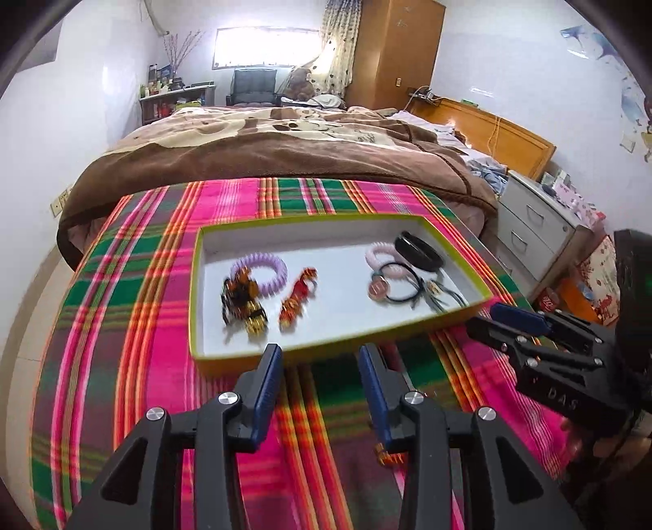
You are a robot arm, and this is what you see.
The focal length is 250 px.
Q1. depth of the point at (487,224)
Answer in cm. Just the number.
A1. 95.5

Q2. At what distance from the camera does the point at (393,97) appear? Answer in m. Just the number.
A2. 1.721

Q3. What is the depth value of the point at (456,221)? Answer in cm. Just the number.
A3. 39.9

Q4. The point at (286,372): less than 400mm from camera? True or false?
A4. True

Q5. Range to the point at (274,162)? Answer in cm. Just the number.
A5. 65.3

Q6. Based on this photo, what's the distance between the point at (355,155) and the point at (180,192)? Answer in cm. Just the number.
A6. 61.7

